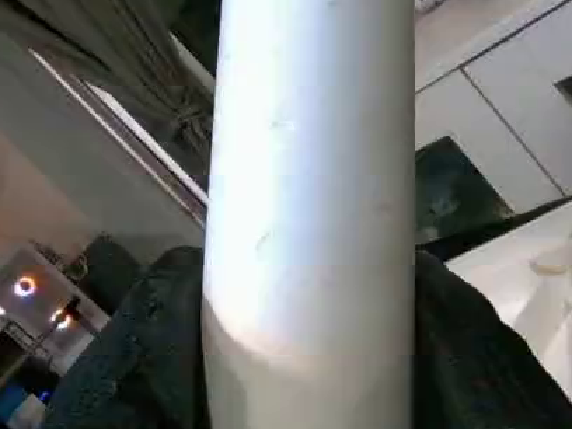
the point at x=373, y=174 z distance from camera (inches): 3.4
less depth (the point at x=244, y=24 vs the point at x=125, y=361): point at x=125, y=361
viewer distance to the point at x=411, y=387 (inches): 3.3
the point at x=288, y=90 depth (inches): 3.4
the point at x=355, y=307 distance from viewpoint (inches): 3.2
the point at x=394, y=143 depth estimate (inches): 3.5
